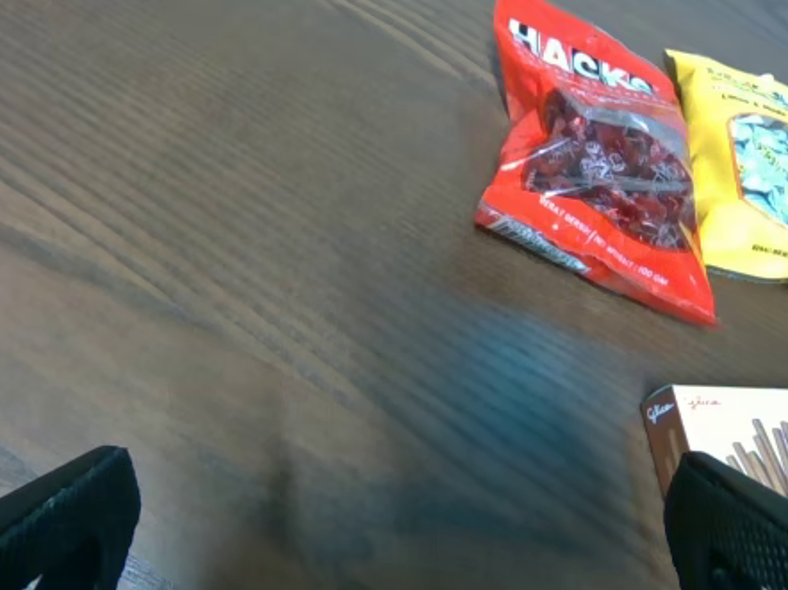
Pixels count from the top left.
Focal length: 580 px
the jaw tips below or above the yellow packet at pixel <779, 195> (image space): Below
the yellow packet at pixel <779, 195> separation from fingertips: 25.9 centimetres
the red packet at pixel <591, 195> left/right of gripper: Right
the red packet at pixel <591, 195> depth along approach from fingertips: 14.8 centimetres
